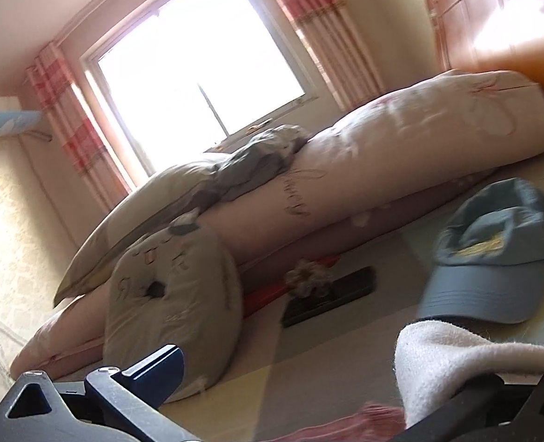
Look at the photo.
The 3D distance between the blue cap near (494,258) and point (261,81) comes to 2.31 m.
From where the picture was taken, point (432,16) is about 1.17 m away.
Comparing the blue cap near (494,258) and the dark phone near (331,298), the more distant object is the dark phone.
Of point (299,8) and point (261,81), the one in front from the camera's view is point (299,8).
The distance between the lens and point (129,62) is 2.39 m.
The distance from the camera to point (413,158) is 0.57 m.
When point (346,90) and point (106,77) are compared by camera distance, the farther is point (106,77).
The real-world distance between point (299,8) and the dark phone near (331,298) is approximately 2.08 m.
